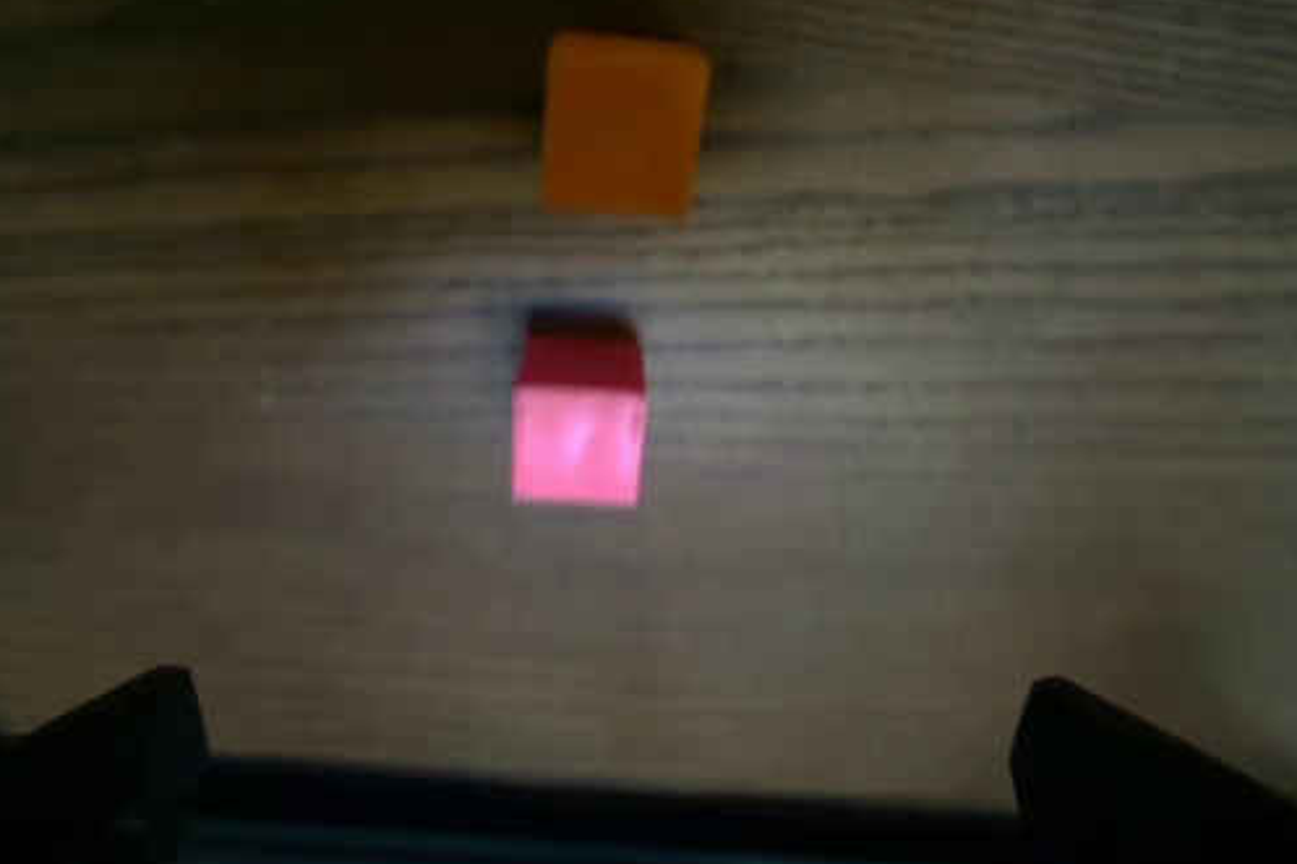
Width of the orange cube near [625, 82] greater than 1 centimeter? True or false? True.
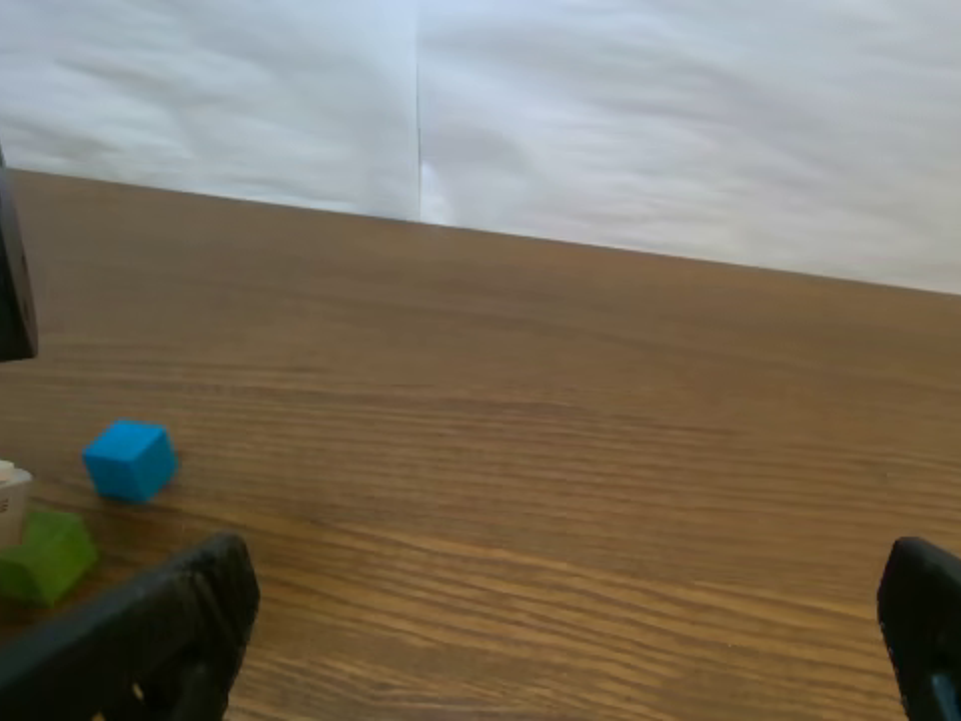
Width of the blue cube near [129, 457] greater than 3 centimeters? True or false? True.
